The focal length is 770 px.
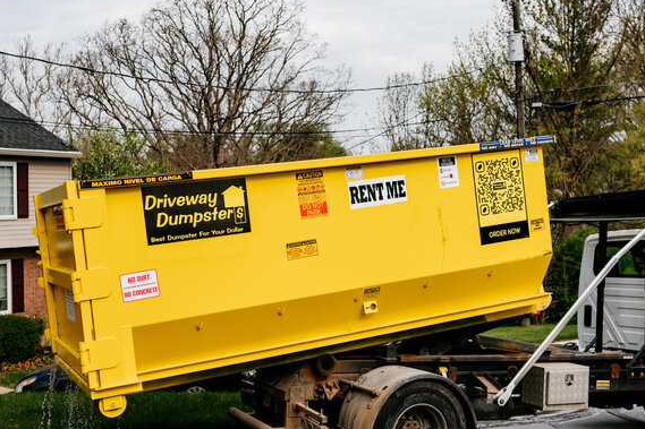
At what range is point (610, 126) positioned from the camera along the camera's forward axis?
108ft

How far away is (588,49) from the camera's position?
30.9 m

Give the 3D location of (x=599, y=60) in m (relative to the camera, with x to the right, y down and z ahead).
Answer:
(11.26, -6.27, 31.37)

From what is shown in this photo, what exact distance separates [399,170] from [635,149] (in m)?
34.7

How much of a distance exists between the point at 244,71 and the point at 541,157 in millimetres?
33498

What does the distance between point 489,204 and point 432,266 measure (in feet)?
3.14

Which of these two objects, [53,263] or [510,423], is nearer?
[53,263]

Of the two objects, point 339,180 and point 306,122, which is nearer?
point 339,180

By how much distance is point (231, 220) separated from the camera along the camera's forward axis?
682 cm

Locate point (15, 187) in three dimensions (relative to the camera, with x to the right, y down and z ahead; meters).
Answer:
(-9.31, -0.82, 23.33)

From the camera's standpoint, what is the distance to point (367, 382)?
7256 mm

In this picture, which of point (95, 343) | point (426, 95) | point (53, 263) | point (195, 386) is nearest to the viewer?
point (95, 343)

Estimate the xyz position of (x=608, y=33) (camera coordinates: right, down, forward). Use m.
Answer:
(11.64, -7.38, 31.42)

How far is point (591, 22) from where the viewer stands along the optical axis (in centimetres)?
3080

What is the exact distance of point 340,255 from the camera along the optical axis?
23.7ft

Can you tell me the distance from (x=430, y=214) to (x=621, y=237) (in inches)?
143

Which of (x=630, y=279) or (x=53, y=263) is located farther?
(x=630, y=279)

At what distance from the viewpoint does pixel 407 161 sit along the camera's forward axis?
24.8ft

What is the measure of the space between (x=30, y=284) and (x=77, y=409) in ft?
49.3

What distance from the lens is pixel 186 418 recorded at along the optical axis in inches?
390

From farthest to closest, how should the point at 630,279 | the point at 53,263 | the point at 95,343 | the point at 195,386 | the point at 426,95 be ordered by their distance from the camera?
the point at 426,95 → the point at 195,386 → the point at 630,279 → the point at 53,263 → the point at 95,343

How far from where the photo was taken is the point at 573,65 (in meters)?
31.1

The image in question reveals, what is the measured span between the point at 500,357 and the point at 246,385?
276cm
